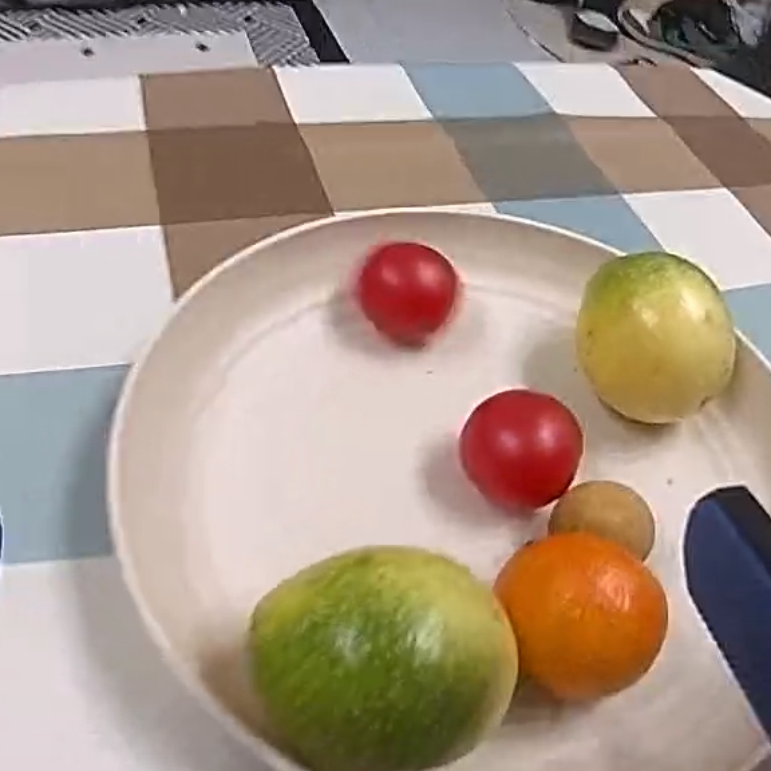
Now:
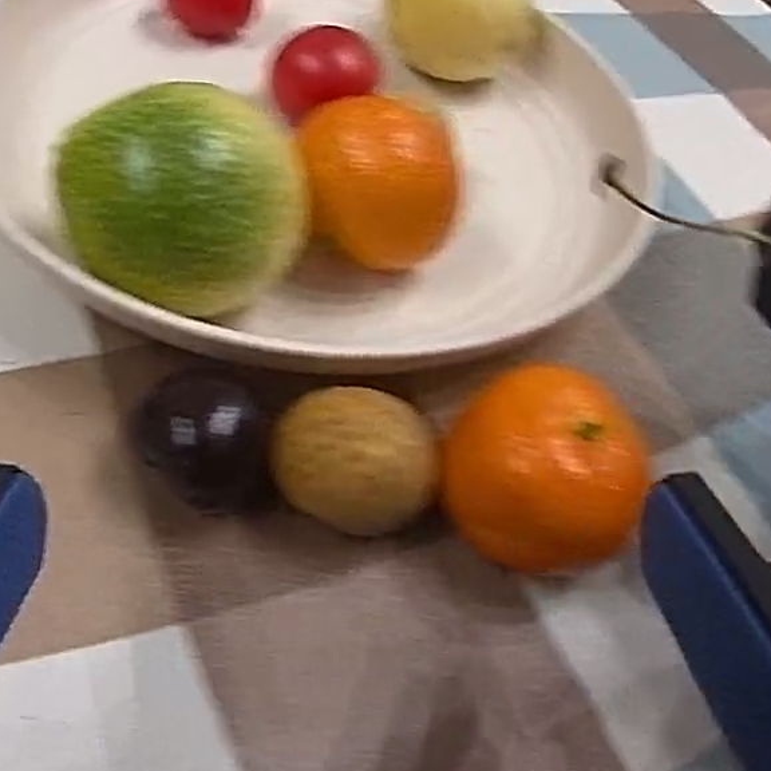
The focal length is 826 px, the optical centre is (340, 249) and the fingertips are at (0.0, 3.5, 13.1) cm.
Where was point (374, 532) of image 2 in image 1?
out of view
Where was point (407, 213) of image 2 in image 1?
[611, 658]
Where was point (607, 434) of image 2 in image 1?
out of view
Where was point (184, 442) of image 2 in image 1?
out of view
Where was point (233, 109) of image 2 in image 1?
[445, 583]
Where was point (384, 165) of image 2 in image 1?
[590, 613]
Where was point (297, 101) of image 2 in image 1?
[494, 480]
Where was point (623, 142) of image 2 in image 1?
out of view
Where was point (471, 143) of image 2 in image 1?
[663, 507]
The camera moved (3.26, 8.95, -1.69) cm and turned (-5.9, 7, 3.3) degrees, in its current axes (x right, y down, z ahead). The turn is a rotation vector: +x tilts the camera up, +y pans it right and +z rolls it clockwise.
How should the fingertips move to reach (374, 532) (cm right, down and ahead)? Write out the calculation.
In image 1: out of view, so can't triangulate
Depth ~ 16.8 cm
Right of the camera ~ 0.7 cm
Down from the camera ~ 6.0 cm
Offset = (right, down, depth) - fingertips = (0.7, 6.0, 16.8) - (0.0, 3.5, 13.1) = (0.7, 2.5, 3.7) cm
Between the fingers? no
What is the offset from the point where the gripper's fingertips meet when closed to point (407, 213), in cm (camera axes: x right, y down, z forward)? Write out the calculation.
In image 1: (611, 658)
Lens distortion: too large to triangulate
Depth ~ 21.0 cm
Right of the camera = (x - centre x) * depth / focal length = (407 - 340) * 21.0 / 826 = 1.7 cm
Down from the camera = (y - centre y) * depth / focal length = (213 - 249) * 21.0 / 826 = -0.9 cm
Offset = (right, down, depth) - fingertips = (1.7, -0.9, 21.0) - (0.0, 3.5, 13.1) = (1.7, -4.4, 7.9) cm
Between the fingers? no
